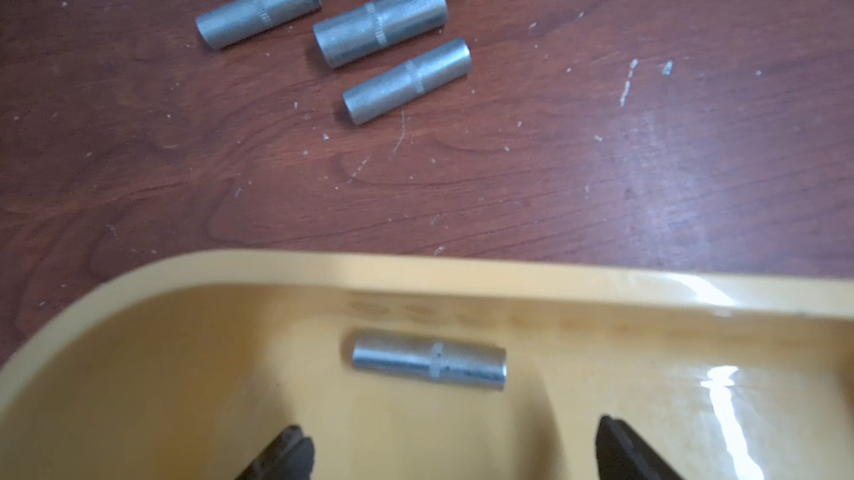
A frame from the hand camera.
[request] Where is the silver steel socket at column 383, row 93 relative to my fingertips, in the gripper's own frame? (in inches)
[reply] 1.1 in to the left, 2.5 in up, 3.0 in forward
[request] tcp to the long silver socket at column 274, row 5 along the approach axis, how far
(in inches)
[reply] 4.0 in
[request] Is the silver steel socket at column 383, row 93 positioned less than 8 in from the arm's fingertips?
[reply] yes
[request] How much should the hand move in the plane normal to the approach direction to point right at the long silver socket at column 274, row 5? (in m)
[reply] 0.071 m to the left, 0.091 m up
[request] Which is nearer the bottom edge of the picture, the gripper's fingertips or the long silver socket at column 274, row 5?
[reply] the gripper's fingertips
